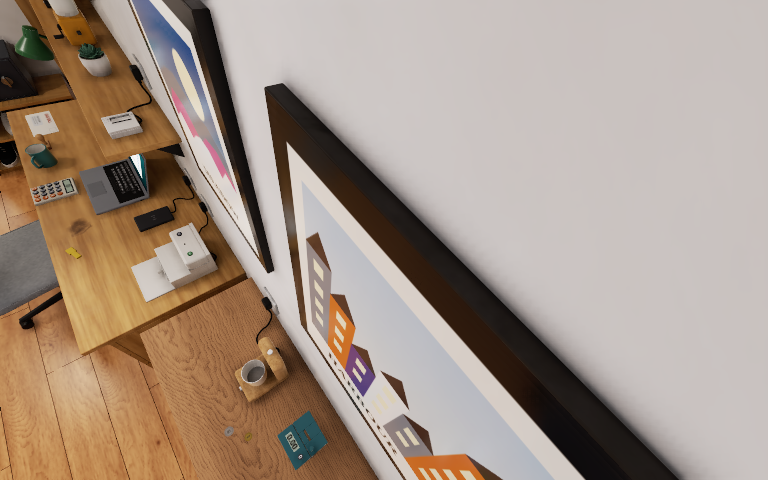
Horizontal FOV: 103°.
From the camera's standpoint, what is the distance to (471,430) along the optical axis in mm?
234

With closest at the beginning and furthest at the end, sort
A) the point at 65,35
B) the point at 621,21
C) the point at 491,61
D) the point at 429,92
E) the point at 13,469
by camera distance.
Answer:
the point at 621,21 < the point at 491,61 < the point at 429,92 < the point at 65,35 < the point at 13,469

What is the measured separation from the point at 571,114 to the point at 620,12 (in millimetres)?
28

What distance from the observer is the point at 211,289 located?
4.427ft

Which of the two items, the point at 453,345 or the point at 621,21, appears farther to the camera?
the point at 453,345

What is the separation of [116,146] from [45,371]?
1.583 metres

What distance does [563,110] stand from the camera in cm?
10.5

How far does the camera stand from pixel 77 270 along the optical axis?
1.303 metres

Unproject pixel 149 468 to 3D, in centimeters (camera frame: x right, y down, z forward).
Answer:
(-116.3, 113.3, 153.0)

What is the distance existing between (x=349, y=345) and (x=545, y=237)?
339 mm

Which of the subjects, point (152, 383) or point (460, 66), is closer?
point (460, 66)

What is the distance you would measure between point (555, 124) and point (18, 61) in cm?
355.0

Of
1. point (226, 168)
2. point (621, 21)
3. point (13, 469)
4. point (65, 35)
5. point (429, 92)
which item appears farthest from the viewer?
point (13, 469)

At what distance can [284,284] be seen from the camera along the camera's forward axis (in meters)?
0.732

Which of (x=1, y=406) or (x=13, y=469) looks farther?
(x=1, y=406)

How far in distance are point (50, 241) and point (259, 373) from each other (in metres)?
1.173

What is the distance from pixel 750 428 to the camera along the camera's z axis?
0.341ft

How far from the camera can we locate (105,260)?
4.420ft

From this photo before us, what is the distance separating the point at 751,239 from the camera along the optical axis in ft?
0.275

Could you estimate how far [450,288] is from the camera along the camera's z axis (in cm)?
17.2

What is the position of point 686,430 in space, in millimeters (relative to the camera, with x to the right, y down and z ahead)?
(119, 75, 122)

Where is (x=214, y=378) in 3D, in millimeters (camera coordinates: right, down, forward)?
(-581, 475, 1059)

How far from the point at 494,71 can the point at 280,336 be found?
1221mm
